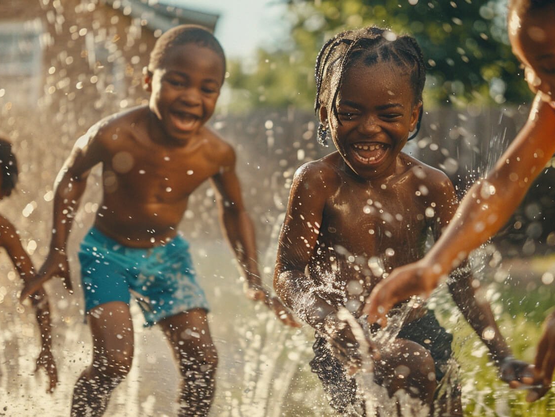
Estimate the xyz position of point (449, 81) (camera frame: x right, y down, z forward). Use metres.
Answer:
(0.92, -0.68, 4.02)

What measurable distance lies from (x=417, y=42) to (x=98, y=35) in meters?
6.27

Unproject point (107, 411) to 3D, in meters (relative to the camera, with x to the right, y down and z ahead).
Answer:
(-0.65, 0.77, 2.90)

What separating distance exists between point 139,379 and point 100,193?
1.08 meters

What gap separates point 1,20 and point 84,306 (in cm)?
1086

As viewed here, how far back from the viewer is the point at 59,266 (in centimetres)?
305

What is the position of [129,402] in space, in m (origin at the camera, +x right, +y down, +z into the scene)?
(-0.58, 0.76, 2.98)

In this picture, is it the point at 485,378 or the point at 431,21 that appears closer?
the point at 485,378

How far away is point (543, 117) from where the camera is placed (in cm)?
199

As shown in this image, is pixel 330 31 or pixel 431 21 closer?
pixel 431 21

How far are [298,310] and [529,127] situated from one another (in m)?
0.86

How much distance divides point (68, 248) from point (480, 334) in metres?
2.02

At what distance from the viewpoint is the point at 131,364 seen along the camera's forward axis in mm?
2880

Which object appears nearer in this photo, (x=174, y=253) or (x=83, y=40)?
(x=174, y=253)

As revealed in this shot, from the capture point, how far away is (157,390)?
9.89ft

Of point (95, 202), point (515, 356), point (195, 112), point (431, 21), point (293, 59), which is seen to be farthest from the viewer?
point (293, 59)

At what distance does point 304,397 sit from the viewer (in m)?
2.88

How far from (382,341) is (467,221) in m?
0.54

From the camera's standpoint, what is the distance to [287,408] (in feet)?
9.25

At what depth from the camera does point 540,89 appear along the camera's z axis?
1810mm

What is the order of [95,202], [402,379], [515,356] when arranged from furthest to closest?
[95,202], [515,356], [402,379]

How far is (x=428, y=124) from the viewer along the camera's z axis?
4115 mm

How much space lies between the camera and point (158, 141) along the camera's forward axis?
123 inches
